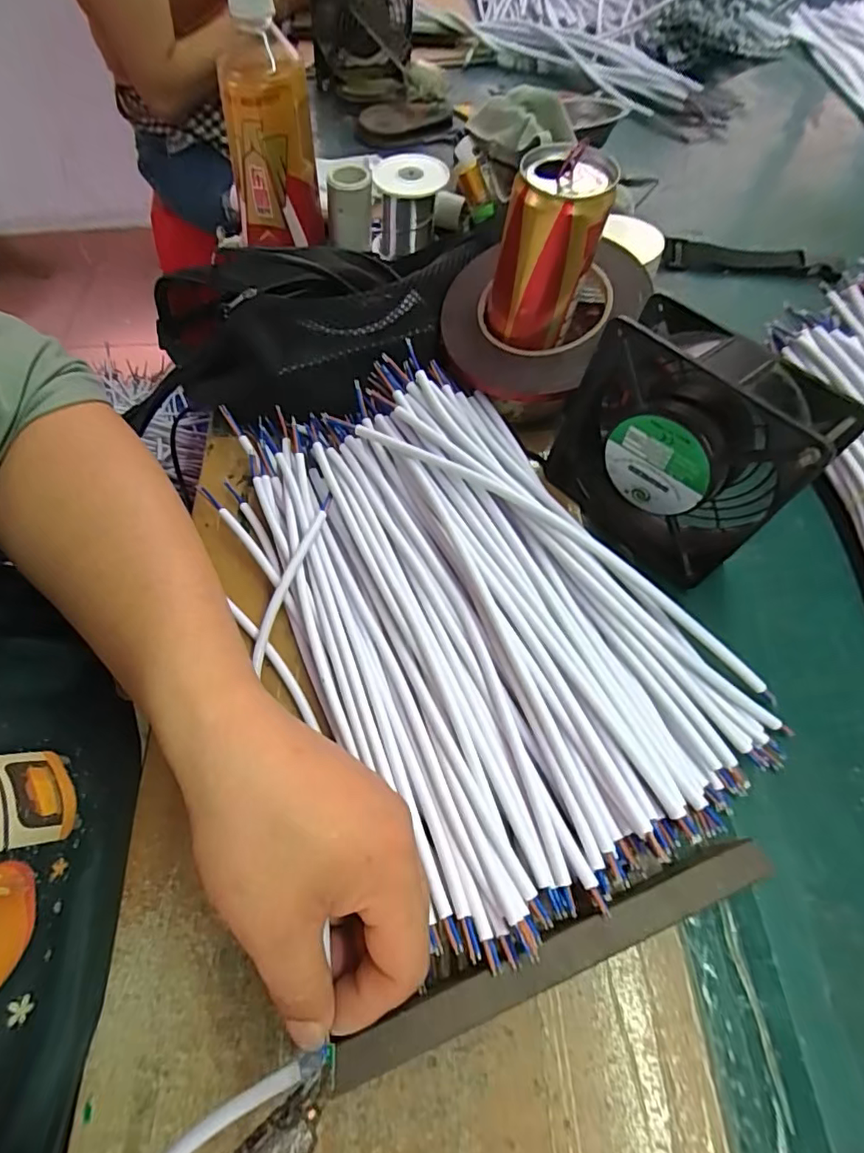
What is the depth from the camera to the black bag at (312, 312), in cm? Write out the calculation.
Edges: (155, 285), (498, 242)
Physical span parallel to the image plane ≈ 26.0 cm
Apparent span = √((498 - 155)² + (285 - 242)²) = 346 px
Focal length ≈ 560 px
Distance = focal length · physical span / apparent span = 560 · 26.0 / 346 = 42.1 cm
